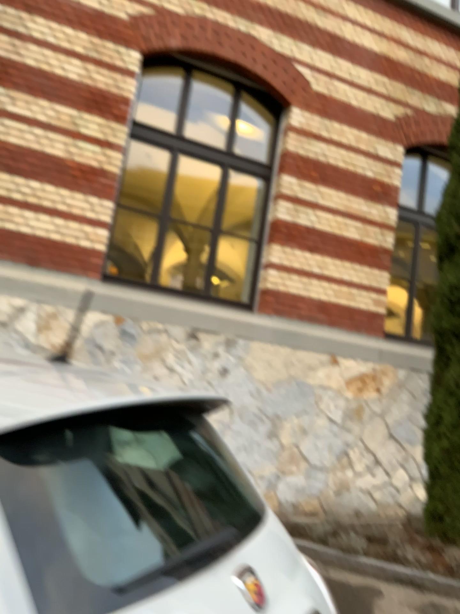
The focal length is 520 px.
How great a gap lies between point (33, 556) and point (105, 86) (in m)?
4.81

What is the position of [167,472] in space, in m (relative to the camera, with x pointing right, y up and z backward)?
(-0.15, -0.42, -1.28)

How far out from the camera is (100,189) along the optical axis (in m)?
4.90

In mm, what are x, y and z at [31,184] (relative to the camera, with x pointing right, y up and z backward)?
(-1773, 1035, -4648)

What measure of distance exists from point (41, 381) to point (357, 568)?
3.65 meters

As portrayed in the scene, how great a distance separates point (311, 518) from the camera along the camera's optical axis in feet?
15.0

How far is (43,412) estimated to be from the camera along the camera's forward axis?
100cm

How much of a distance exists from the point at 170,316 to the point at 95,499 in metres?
3.91

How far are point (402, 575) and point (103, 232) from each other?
3810 mm

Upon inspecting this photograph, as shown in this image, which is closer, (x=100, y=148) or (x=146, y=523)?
(x=146, y=523)

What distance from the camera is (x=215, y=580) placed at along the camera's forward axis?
1.15 m

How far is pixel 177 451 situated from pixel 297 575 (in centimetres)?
54

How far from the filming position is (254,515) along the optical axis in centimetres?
150

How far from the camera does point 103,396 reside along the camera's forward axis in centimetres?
116

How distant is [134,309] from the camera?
4777mm

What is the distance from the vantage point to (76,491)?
104 centimetres

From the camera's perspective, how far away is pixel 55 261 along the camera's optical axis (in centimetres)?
468

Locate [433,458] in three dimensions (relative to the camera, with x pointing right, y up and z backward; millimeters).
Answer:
(1716, -1322, -4355)

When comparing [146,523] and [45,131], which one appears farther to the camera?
[45,131]

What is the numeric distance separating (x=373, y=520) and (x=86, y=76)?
476cm
